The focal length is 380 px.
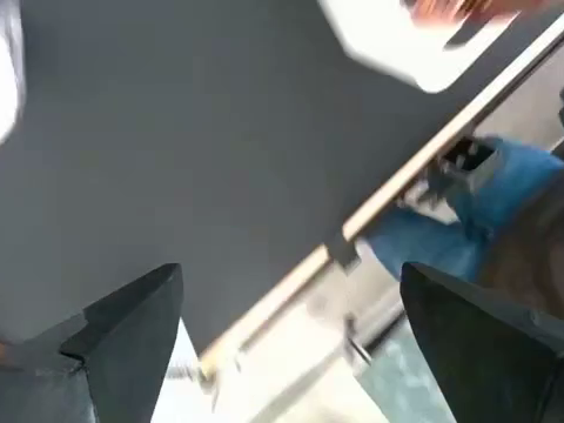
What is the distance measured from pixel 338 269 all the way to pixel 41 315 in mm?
295

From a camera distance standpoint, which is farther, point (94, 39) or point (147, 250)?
point (147, 250)

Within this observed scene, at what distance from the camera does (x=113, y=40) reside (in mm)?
228

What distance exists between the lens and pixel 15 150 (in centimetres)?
22.7

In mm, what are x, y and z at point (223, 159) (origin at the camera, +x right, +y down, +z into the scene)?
(-47, -42, 305)

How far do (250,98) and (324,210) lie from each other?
14.5cm

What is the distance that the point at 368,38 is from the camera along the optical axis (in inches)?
10.94

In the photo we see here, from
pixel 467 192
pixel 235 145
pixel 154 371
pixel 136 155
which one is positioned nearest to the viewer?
pixel 154 371

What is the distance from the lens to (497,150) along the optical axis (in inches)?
15.59

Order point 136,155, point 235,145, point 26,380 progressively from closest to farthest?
point 26,380 < point 136,155 < point 235,145

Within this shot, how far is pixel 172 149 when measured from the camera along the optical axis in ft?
0.92

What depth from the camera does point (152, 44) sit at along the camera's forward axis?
0.24 metres

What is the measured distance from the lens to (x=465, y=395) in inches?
3.14

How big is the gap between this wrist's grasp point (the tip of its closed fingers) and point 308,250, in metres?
0.30

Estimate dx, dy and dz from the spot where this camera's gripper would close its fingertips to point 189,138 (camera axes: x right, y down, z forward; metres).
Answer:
(-0.071, -0.075, 0.172)

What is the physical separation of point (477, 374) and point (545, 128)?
6.546ft

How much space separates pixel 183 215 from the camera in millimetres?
309

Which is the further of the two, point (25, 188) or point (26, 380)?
point (25, 188)

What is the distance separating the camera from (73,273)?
0.28 m

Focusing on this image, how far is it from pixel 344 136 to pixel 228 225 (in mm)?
134

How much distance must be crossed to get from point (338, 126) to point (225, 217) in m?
0.13

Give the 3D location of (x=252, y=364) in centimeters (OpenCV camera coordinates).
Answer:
(-3.5, 17.8, 43.8)

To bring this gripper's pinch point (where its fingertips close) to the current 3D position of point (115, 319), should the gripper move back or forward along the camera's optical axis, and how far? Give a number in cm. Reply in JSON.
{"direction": "back", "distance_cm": 4.2}

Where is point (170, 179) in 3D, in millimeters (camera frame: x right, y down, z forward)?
(-86, -25, 289)

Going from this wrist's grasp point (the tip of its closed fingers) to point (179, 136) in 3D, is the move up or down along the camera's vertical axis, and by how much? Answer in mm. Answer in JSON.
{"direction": "up", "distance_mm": 75}

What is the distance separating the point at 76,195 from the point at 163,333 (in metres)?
0.21

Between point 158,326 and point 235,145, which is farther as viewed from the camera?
point 235,145
